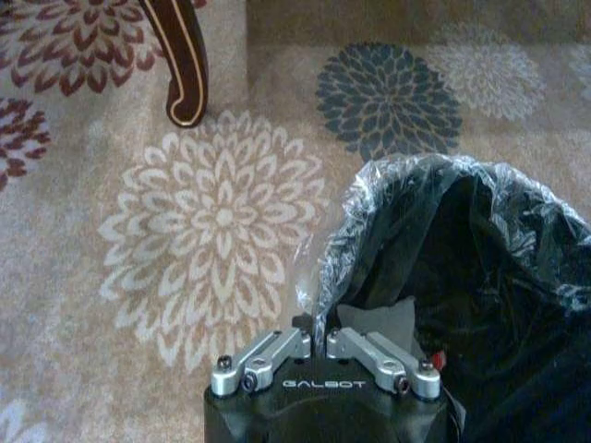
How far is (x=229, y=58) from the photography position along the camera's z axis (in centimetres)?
77.3

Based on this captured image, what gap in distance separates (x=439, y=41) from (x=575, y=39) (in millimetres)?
461

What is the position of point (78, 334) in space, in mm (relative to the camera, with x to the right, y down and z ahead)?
(-351, 134, 474)

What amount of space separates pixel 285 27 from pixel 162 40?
41.1 cm

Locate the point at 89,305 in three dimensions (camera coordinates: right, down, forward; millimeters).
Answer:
(-348, 104, 493)

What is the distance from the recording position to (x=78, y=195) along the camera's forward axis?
575mm

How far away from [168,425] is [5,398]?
0.769 ft

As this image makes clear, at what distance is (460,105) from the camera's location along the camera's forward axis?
0.77m

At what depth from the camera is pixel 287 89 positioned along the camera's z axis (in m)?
0.74

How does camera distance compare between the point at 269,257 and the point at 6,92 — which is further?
the point at 6,92

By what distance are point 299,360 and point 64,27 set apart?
3.163ft

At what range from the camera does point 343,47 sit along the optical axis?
2.734 ft

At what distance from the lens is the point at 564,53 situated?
0.91 metres

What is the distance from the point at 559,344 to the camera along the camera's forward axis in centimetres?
21.3

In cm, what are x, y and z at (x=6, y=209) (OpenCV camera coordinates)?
(-54.0, -1.8, 55.0)

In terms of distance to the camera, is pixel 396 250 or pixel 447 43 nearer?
pixel 396 250

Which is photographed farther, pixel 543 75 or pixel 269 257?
pixel 543 75

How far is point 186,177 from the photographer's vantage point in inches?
24.10

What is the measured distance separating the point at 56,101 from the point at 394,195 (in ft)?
2.57

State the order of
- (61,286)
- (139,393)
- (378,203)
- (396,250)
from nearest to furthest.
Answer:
1. (378,203)
2. (396,250)
3. (139,393)
4. (61,286)

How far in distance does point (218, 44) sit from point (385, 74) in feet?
1.47

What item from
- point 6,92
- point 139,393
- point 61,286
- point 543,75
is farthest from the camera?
point 543,75

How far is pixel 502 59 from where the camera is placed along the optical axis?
2.857 feet
